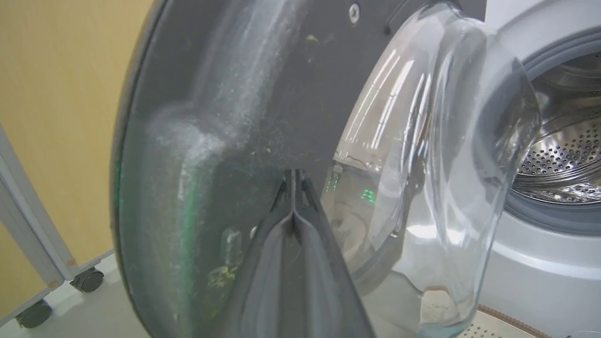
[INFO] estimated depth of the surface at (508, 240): 44 centimeters
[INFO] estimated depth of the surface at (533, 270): 42 centimeters
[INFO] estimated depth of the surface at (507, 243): 44 centimeters
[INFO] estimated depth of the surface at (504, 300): 47 centimeters
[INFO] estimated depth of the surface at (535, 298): 43 centimeters
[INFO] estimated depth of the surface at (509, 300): 46 centimeters
